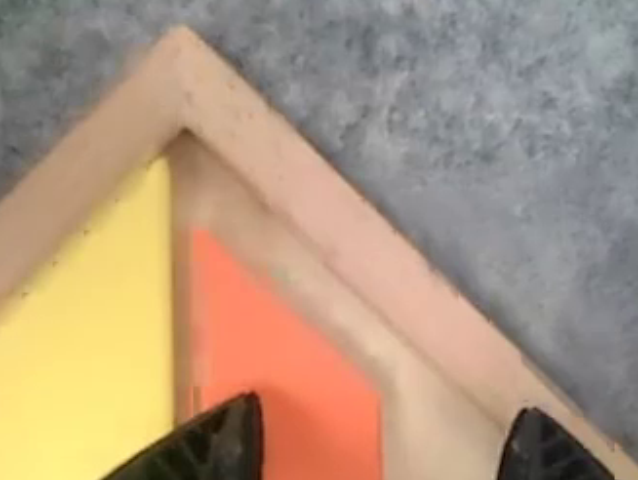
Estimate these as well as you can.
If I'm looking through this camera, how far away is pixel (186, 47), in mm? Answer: 119
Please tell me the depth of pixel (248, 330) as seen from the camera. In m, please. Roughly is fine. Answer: 0.13
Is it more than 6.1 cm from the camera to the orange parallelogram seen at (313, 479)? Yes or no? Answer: Yes
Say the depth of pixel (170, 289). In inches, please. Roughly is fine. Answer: 5
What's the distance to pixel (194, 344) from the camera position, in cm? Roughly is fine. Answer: 13
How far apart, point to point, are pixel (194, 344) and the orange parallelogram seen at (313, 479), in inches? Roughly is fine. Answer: 1
